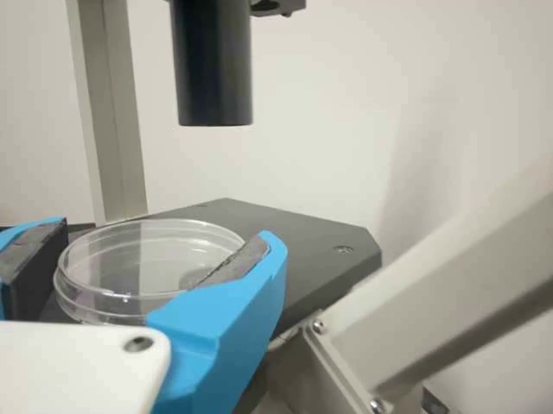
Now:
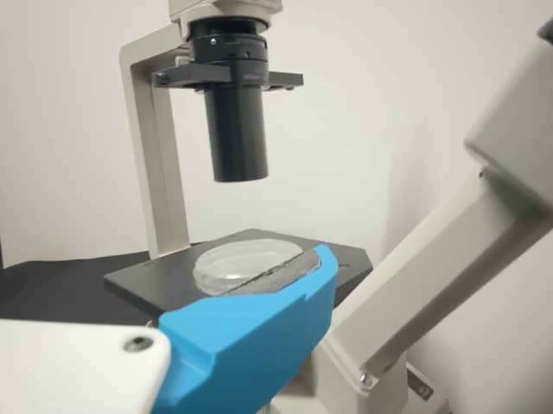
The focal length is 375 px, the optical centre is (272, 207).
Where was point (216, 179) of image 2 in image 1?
[182, 123]
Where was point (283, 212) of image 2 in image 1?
[264, 180]
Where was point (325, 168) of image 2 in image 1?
[316, 130]
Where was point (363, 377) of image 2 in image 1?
[374, 403]
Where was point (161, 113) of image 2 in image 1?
[115, 39]
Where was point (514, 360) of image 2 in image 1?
[525, 363]
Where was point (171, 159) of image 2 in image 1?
[127, 102]
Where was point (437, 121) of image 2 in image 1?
[458, 77]
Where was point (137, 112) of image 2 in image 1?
[83, 33]
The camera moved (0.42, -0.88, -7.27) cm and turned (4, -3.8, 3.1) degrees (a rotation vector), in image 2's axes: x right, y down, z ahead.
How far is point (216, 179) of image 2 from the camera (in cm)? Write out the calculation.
Same point in image 1: (182, 123)
Lens distortion: small
With the camera's turn undone = (182, 123) rotated by (-4, 3.8, -3.1) degrees = (205, 155)
Disparity in y = 155 − 179 = -24 px
Pixels from centre = 155 − 207 = -52 px
Depth = (focal length × move down − pixels from centre × move ahead) / disparity = (375 × (-0.88) − (-52) × (-7.27)) / (-24) = (-330 − 378.04) / (-24) = -708.04 / (-24) = 29.5 cm
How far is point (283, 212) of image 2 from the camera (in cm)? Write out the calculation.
Same point in image 1: (264, 180)
Lens distortion: small
With the camera's turn undone = (264, 180) rotated by (-4, 3.8, -3.1) degrees = (288, 206)
Disparity in y = 206 − 212 = -6 px, too small to triangulate
Depth by eye ≈ 55.6 cm
